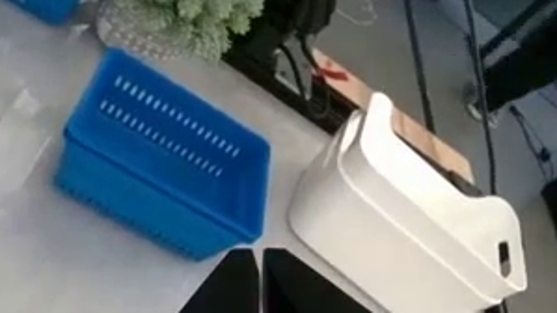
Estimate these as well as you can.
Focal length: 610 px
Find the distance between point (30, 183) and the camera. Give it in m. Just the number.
0.399
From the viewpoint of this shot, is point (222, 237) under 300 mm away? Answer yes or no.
No.
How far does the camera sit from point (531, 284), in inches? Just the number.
110.5
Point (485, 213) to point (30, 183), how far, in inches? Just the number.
18.0
